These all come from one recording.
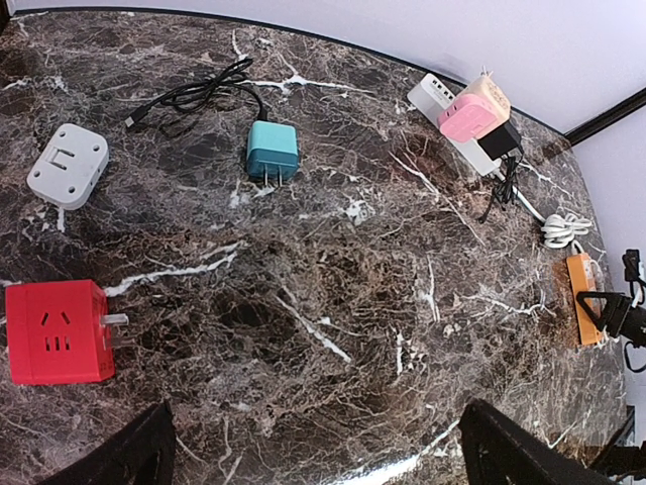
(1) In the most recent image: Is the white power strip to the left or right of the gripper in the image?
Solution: right
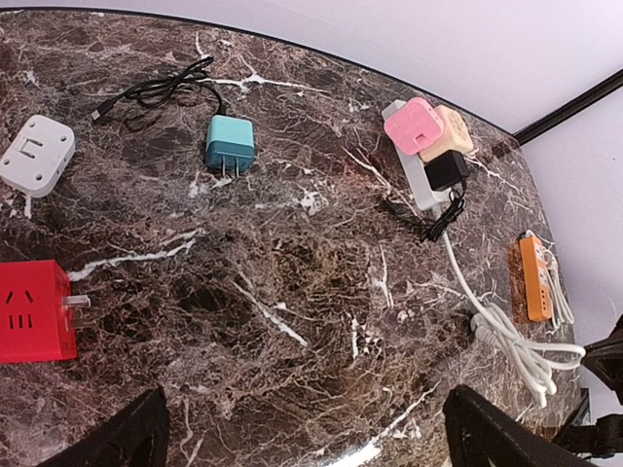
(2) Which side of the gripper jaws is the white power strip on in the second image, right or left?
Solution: left
